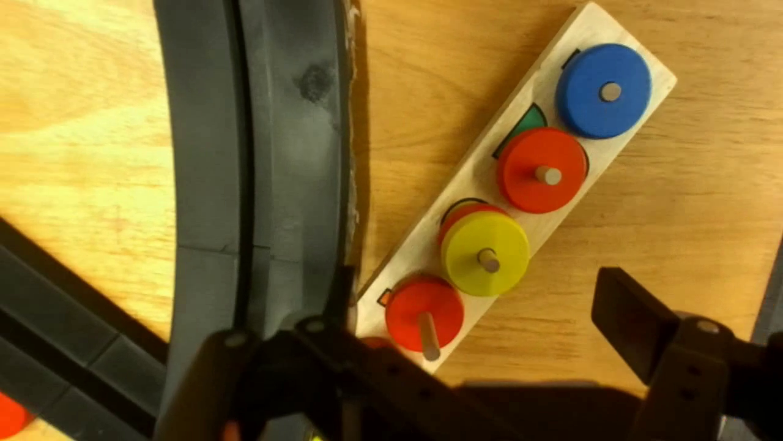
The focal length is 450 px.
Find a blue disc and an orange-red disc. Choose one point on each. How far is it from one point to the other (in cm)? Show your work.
Blue disc: pixel (602, 119), depth: about 17.9 cm
Orange-red disc: pixel (520, 177), depth: about 18.1 cm
Difference across the image: about 3.9 cm
Depth difference = 18.1 - 17.9 = 0.2 cm
Total distance = sqrt(difference across the image^2 + depth difference^2) = sqrt(3.9^2 + 0.2^2) = 3.9 cm
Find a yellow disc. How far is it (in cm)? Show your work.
Position in the image: (470, 269)
Edge pixels: (445, 273), (525, 233)
Size in the image = sqrt((525 - 445)^2 + (273 - 233)^2) = 89 px
Physical size: about 3.6 cm
Depth = focal length * physical size / size in the image = 450 * 3.6 / 89 = 18.2 cm
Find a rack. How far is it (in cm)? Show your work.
Position in the image: (474, 177)
Edge pixels: (464, 159), (554, 231)
Size in the image = sqrt((554 - 464)^2 + (231 - 159)^2) = 115 px
Physical size: about 5.2 cm
Depth = focal length * physical size / size in the image = 450 * 5.2 / 115 = 20.3 cm
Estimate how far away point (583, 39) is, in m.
0.183
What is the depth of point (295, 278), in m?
0.177
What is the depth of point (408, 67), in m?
0.198
